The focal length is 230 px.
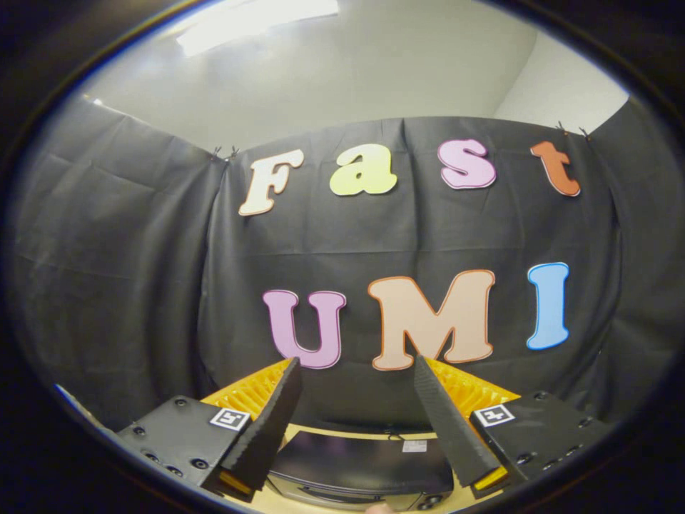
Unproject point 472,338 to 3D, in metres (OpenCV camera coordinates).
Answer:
(0.375, 0.273, 0.569)

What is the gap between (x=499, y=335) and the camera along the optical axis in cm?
54.5

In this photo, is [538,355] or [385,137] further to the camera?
[385,137]

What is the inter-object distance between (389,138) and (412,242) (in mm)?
494

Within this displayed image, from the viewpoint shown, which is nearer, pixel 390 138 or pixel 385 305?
pixel 385 305

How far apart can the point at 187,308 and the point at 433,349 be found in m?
0.90

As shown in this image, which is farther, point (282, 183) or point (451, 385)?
point (282, 183)

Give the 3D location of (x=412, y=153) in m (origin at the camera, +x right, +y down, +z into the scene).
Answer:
(0.244, -0.431, 0.742)

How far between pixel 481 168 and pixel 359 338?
774mm

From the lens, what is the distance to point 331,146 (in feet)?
2.79

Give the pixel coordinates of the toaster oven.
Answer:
(360, 467)

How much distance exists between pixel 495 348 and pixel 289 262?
2.414 feet

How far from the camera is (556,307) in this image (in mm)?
492

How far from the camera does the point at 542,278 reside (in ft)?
1.73

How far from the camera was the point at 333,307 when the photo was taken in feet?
2.27

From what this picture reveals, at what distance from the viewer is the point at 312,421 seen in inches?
25.18

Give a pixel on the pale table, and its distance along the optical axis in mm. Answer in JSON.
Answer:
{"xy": [357, 432], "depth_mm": 575}

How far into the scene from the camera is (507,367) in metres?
0.51

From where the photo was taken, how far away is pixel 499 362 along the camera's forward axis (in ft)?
1.73
